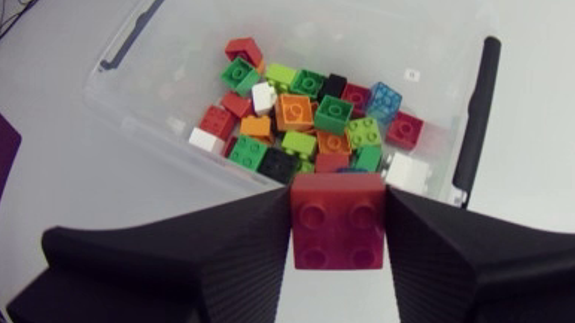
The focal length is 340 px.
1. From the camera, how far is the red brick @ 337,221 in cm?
approx. 10.3 cm
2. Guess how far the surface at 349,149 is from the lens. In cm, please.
approx. 33.3 cm
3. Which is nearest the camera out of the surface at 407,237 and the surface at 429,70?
the surface at 407,237
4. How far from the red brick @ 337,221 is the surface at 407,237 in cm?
approx. 3.0 cm
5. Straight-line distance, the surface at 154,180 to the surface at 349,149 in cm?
approx. 24.1 cm
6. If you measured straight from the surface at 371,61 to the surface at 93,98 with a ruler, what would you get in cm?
approx. 31.0 cm
